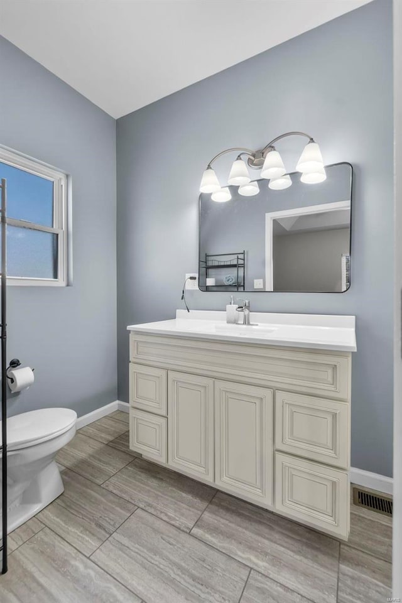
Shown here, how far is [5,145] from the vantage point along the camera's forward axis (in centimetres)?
175

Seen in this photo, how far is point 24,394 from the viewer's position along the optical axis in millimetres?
1834

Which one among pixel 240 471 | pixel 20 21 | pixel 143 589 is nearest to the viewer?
pixel 143 589

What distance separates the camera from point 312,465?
119cm

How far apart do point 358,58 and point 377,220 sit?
3.01 ft

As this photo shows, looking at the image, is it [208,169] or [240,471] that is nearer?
[240,471]

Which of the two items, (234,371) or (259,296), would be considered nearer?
(234,371)

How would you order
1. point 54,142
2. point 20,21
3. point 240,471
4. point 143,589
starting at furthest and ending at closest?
point 54,142 → point 20,21 → point 240,471 → point 143,589

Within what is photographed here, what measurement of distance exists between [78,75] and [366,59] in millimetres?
1905

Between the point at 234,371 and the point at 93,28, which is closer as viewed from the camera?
the point at 234,371

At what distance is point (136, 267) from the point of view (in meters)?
2.45

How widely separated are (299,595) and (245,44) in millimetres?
2852

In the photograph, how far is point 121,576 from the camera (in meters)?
1.08

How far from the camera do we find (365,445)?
160 centimetres

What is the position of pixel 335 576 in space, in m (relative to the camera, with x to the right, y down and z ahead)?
(0.52, 1.08, 1.08)

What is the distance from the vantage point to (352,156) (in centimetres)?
159

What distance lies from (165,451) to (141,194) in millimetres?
1991

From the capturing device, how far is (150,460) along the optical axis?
1.73 metres

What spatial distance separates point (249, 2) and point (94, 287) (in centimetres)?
211

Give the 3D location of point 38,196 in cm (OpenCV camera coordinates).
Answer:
(-118, -76, 201)

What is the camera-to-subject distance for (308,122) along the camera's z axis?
1.71 metres

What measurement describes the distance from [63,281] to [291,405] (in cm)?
185

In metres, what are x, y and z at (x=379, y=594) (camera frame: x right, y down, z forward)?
(0.65, 1.08, 1.02)
